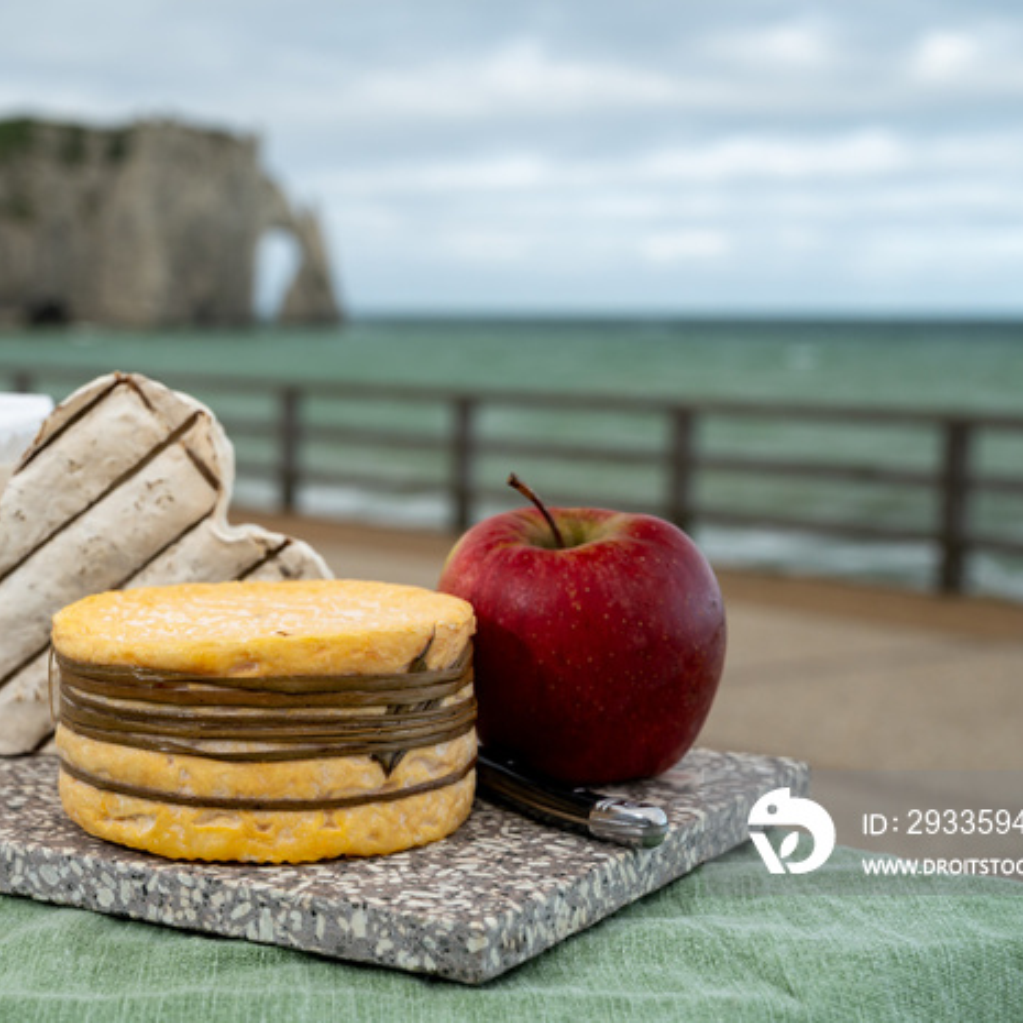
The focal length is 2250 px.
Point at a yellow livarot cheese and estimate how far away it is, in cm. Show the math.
Pixel: (247, 771)
Edge pixels: (58, 727), (471, 718)
Span in pixels = √((471 − 58)² + (727 − 718)²) = 413 px
Actual span ≈ 11.0 cm
Distance = focal length × actual span ÷ span in pixels = 2250 × 11.0 ÷ 413 = 59.9 cm
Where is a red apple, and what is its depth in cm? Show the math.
Pixel: (588, 639)
Edge pixels: (511, 478), (665, 768)
Span in pixels = √((665 − 511)² + (768 − 478)²) = 328 px
Actual span ≈ 9.7 cm
Distance = focal length × actual span ÷ span in pixels = 2250 × 9.7 ÷ 328 = 66.5 cm
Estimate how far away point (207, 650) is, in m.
0.585
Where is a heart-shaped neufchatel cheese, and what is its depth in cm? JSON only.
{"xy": [100, 537], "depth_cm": 70.1}
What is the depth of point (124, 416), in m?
0.706
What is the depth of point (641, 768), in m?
0.677
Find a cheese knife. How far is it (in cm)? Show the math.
Pixel: (570, 806)
Edge pixels: (478, 775), (665, 837)
Span in pixels = √((665 − 478)² + (837 − 775)²) = 197 px
Actual span ≈ 5.5 cm
Distance = focal length × actual span ÷ span in pixels = 2250 × 5.5 ÷ 197 = 62.8 cm
